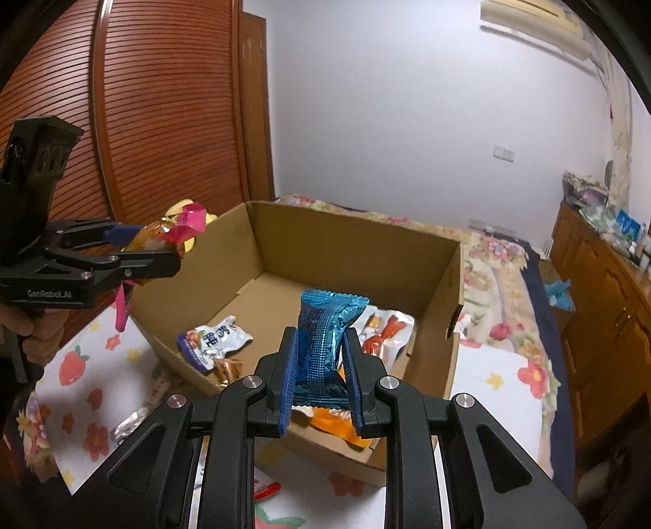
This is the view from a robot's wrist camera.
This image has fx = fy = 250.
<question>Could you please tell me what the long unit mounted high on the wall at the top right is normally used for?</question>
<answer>Cooling the room's air</answer>
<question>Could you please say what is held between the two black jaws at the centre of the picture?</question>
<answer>It is a shiny blue foil packet.</answer>
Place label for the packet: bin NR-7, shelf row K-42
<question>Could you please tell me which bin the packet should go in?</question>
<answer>Bin NR-7</answer>
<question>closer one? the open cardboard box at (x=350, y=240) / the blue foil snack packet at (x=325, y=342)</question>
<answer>It looks like the blue foil snack packet is nearer.</answer>
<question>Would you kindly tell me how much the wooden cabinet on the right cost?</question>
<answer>Can't tell its price from the photo</answer>
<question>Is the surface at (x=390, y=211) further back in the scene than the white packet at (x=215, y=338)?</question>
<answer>yep</answer>
